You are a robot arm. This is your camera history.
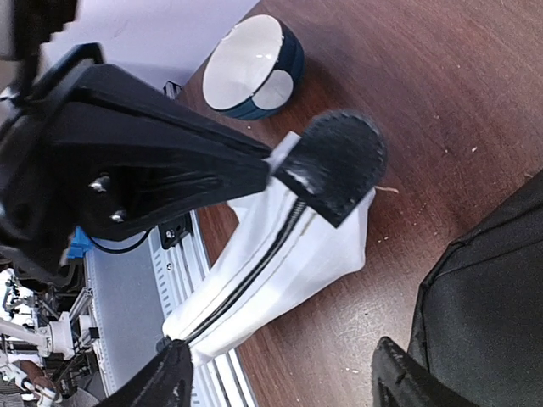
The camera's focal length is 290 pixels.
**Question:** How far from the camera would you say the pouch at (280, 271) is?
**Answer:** Approximately 12 cm

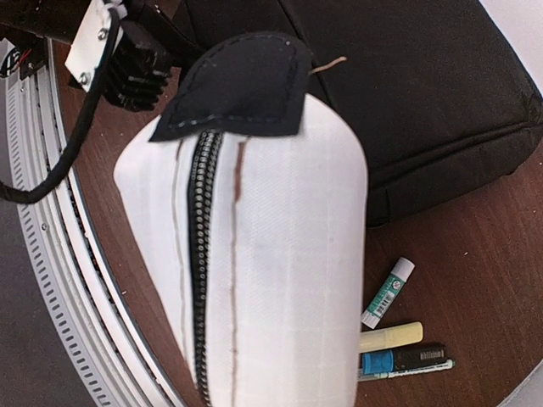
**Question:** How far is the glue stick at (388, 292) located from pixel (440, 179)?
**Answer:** Approximately 13 cm

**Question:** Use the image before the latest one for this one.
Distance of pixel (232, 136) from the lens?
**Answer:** Approximately 10 cm

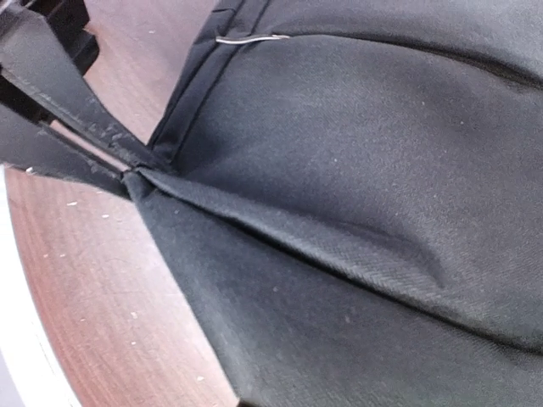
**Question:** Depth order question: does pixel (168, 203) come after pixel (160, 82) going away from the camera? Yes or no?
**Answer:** No

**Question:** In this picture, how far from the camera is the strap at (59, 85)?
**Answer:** Approximately 6 cm

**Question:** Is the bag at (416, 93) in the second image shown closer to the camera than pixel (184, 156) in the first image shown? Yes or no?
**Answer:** No

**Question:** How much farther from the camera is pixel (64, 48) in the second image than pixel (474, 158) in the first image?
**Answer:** 20 cm

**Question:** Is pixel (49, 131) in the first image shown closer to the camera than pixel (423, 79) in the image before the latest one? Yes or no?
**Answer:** Yes

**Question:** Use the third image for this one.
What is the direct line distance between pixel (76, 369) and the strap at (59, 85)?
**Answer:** Approximately 26 cm

